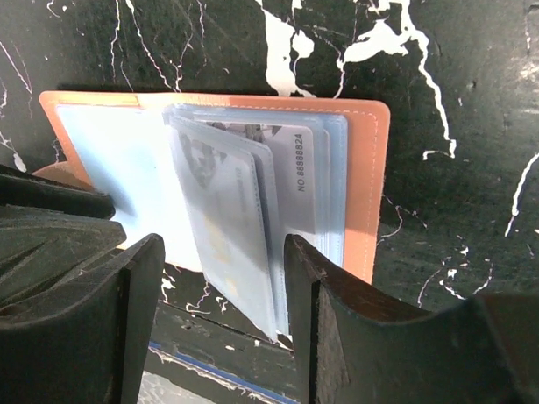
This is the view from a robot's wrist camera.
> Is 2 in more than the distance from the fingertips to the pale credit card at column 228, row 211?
yes
